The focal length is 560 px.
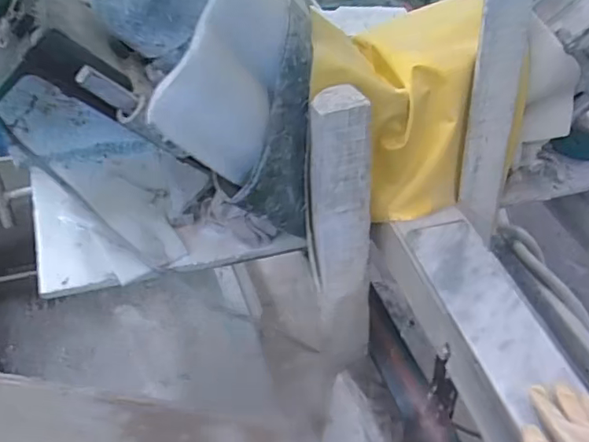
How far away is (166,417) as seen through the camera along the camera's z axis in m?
0.76

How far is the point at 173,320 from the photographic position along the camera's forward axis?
1.43 metres

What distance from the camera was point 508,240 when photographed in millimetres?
1559

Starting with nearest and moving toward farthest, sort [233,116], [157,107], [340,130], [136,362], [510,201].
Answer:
[157,107] < [233,116] < [340,130] < [510,201] < [136,362]

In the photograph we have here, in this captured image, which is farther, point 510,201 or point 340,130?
point 510,201

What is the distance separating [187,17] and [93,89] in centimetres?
11.7

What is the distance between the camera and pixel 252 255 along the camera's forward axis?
0.79 metres

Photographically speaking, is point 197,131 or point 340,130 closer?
point 197,131

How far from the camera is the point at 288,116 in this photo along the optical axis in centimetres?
65.6

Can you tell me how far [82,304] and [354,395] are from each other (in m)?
0.93

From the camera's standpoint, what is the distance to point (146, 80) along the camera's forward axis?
587 mm

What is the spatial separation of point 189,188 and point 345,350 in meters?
0.33

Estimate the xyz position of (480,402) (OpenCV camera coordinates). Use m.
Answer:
(0.207, 0.202, 0.636)

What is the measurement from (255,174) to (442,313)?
28.2cm

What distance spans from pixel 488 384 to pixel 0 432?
0.88m

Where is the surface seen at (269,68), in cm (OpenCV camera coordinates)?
(-2.8, -16.8, 61.2)

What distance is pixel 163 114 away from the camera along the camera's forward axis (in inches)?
21.08

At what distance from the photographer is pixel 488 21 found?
69.2cm

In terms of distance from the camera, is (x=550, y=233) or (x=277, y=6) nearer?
(x=277, y=6)

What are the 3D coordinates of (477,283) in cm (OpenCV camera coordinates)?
(22.7, 7.8, 70.9)

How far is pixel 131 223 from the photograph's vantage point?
0.74 metres

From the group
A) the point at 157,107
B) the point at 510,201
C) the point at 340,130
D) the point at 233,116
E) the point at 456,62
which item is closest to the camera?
the point at 157,107

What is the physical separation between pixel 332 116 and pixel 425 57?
20.3cm
